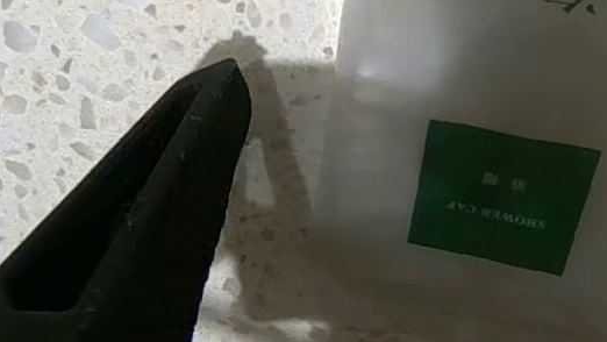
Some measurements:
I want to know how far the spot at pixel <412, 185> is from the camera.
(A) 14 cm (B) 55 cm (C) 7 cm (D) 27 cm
A

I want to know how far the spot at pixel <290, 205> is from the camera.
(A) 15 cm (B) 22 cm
A

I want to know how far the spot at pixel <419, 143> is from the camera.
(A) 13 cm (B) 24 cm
A

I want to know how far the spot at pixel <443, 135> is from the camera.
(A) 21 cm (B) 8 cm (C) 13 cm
C

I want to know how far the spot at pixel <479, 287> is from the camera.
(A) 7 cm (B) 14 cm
B

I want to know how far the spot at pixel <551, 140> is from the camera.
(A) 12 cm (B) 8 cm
A

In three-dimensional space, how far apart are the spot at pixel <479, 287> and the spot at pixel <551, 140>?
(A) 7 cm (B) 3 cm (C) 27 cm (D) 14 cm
B

